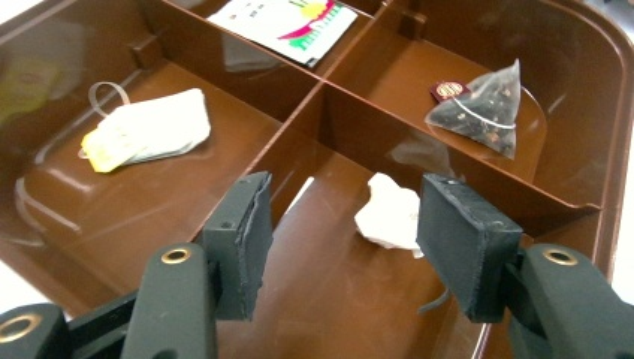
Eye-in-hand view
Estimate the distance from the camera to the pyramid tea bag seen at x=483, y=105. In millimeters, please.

I'd say 186 millimeters.

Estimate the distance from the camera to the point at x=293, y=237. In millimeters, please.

I'd say 165 millimeters.

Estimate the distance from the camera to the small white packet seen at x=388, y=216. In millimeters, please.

I'd say 141 millimeters.

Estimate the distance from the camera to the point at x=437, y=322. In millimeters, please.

I'd say 151 millimeters.

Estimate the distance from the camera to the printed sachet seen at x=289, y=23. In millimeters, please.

I'd say 230 millimeters.

